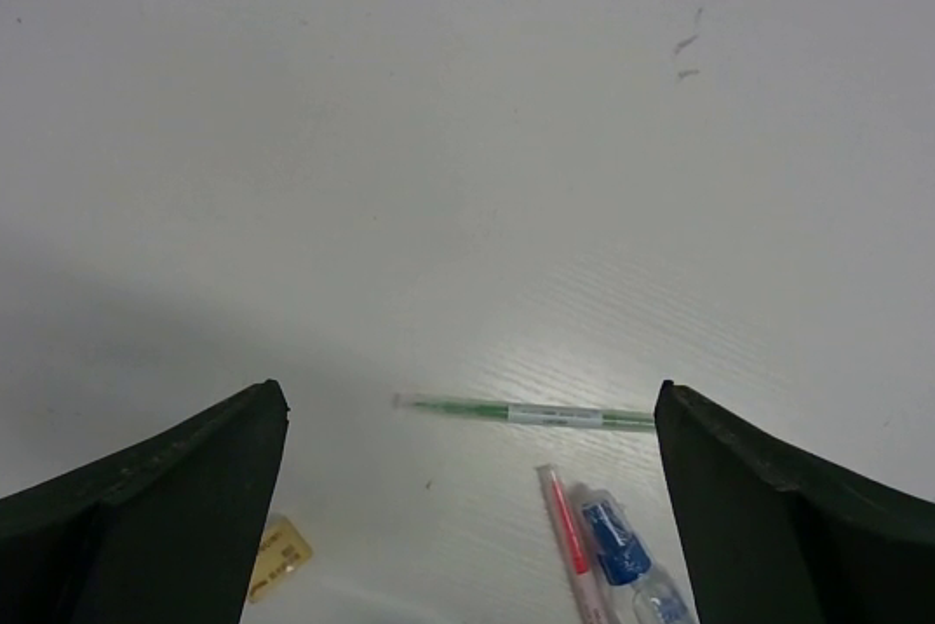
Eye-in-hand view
The yellow marker at x=281, y=553 lies, in relation to the blue cap at x=622, y=556, on the left side of it in the image.
direction to move the yellow marker at x=281, y=553 to reach the pink marker at x=587, y=593, left or right: right
